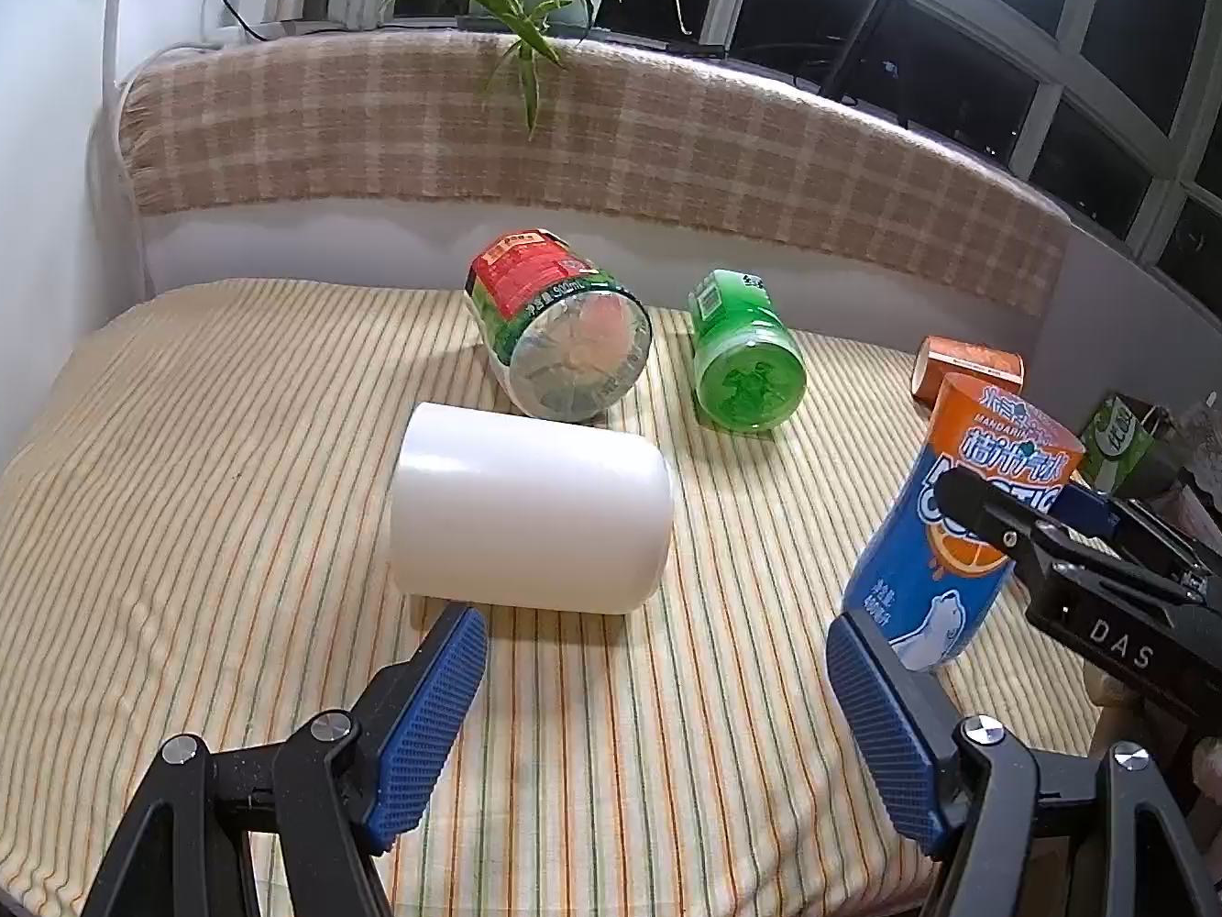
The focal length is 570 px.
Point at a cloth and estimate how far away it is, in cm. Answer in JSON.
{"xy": [682, 142], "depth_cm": 35.7}
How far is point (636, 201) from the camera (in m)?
0.387
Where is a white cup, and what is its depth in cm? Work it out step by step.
Location: (503, 506)
Opposite edges: (391, 494), (669, 534)
Apparent size = √((669 - 391)² + (534 - 494)²) = 281 px
True size ≈ 9.0 cm
Distance from the camera = focal length · true size / apparent size = 570 · 9.0 / 281 = 18.3 cm
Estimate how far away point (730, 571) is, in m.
0.249
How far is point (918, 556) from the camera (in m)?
0.189
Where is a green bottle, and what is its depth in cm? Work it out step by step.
Location: (748, 361)
Opposite edges: (695, 352), (795, 347)
Apparent size = √((795 - 695)² + (352 - 347)²) = 100 px
True size ≈ 5.5 cm
Distance from the camera = focal length · true size / apparent size = 570 · 5.5 / 100 = 31.4 cm
